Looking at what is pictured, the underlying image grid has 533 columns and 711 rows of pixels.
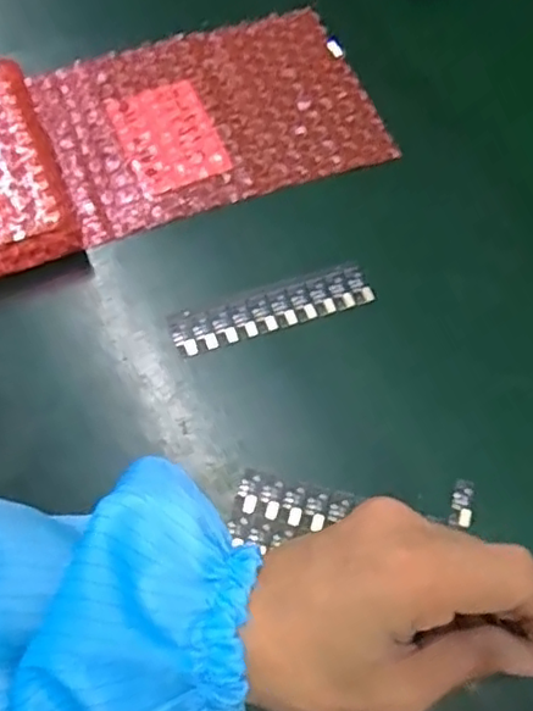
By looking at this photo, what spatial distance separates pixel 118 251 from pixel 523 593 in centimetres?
25.1

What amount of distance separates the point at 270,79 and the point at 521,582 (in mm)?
320

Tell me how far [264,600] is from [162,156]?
25.2cm

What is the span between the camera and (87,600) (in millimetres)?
225

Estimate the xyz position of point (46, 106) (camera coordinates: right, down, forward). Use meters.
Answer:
(-0.122, -0.138, 0.418)

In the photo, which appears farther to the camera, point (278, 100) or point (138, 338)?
point (278, 100)

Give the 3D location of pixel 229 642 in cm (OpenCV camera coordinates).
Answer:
(-1.2, 9.3, 23.1)

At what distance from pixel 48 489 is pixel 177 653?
0.114 meters

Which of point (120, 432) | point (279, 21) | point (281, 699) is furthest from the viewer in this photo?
point (279, 21)

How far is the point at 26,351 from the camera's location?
1.141 ft

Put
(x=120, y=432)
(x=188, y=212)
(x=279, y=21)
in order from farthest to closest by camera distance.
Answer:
1. (x=279, y=21)
2. (x=188, y=212)
3. (x=120, y=432)

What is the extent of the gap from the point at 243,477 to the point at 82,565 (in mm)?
101

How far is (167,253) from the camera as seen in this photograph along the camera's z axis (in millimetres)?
375

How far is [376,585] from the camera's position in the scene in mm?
215

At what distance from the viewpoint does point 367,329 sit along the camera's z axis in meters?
0.358

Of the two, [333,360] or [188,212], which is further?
[188,212]

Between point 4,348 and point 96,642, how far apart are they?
174 millimetres

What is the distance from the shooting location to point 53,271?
369 millimetres

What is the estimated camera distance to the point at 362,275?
1.203 ft

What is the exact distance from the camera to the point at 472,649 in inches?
9.55

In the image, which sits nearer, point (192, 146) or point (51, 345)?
point (51, 345)

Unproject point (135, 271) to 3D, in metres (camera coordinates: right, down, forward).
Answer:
(-0.065, -0.041, 0.367)

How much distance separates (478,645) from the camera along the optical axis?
24.4cm
